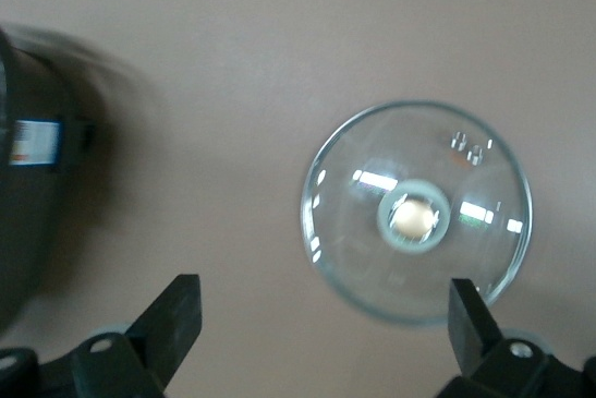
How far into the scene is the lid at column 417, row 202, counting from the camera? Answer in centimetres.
approx. 42.2 centimetres
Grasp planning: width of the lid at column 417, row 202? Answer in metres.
approx. 0.240 metres
